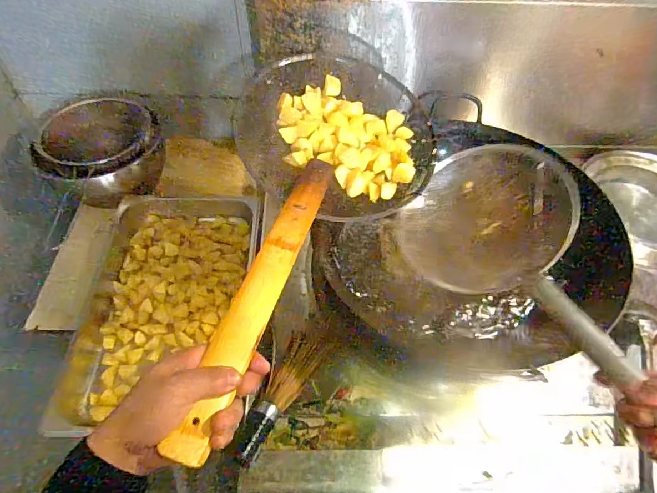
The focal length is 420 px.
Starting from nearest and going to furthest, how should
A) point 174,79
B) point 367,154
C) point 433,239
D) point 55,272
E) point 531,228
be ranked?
1. point 367,154
2. point 531,228
3. point 433,239
4. point 55,272
5. point 174,79

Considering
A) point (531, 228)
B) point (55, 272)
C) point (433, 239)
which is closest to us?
point (531, 228)

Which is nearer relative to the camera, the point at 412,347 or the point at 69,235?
the point at 412,347

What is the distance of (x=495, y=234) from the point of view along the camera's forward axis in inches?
29.49

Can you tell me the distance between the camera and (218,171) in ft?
3.91

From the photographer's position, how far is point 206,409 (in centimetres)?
34.7

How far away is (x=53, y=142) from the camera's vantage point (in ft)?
3.09

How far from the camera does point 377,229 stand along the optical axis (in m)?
0.81

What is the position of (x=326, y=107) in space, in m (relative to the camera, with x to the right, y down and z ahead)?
(-0.004, -0.210, 0.632)

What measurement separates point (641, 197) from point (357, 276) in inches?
29.50

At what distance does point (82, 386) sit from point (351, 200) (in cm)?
62.5

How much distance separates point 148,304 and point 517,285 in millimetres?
717

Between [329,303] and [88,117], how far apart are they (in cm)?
73.5

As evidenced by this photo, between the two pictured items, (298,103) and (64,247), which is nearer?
(298,103)

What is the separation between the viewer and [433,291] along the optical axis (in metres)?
0.78

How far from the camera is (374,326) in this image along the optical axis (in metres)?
0.80

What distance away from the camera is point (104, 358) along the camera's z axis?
0.81 meters

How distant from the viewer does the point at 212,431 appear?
33.8 centimetres

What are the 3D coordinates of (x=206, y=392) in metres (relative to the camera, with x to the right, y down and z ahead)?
(-0.103, 0.123, 0.355)

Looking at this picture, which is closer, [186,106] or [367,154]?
[367,154]

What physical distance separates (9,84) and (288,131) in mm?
637

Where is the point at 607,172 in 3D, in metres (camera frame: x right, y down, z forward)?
(0.702, -0.186, 1.054)

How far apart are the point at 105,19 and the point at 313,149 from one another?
684 millimetres
